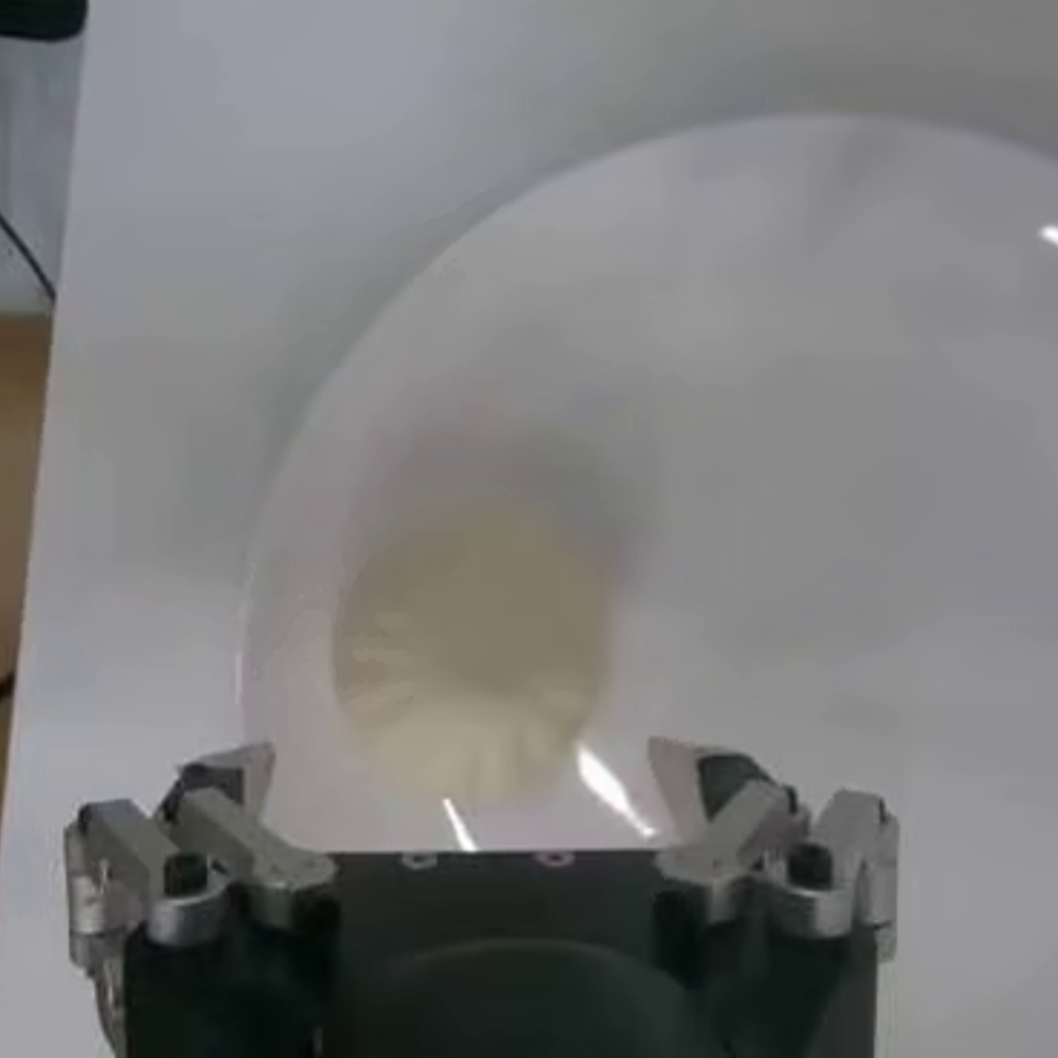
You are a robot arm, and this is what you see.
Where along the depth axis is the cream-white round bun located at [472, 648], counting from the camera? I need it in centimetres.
28.0cm
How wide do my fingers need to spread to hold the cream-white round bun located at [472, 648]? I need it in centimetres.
8.2cm
